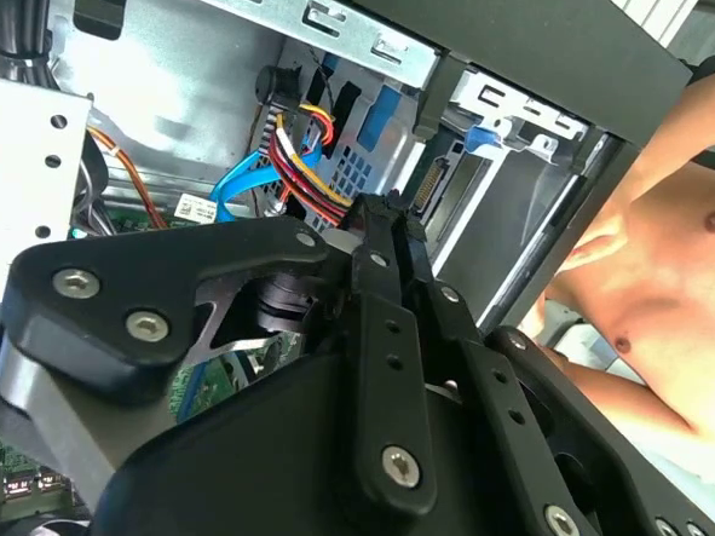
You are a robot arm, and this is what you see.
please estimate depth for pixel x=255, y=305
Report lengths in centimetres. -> It's about 10.9 cm away.
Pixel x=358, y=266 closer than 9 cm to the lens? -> no
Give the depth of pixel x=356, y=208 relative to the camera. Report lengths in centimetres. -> Roughly 15.0 cm.
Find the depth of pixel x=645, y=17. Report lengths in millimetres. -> 429 mm from the camera.
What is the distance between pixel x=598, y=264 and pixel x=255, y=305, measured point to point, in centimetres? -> Approximately 75.9 cm.
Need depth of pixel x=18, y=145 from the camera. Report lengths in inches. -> Maybe 4.2 in.
